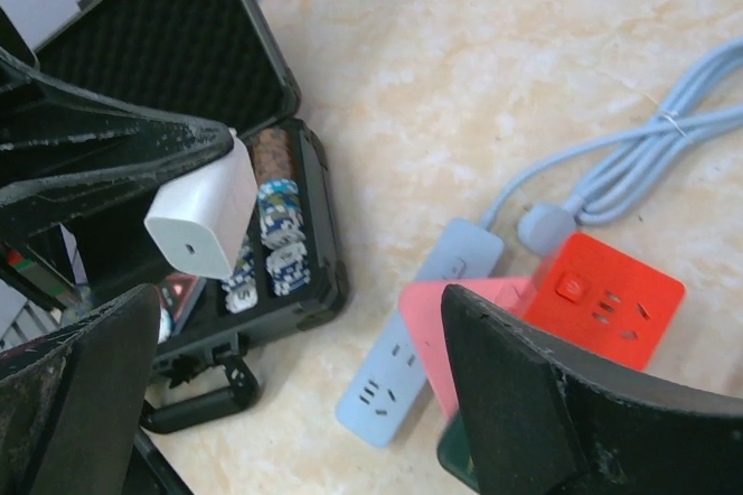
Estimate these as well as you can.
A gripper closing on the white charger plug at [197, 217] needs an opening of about 3.6 centimeters.
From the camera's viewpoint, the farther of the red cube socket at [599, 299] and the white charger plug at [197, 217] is the red cube socket.
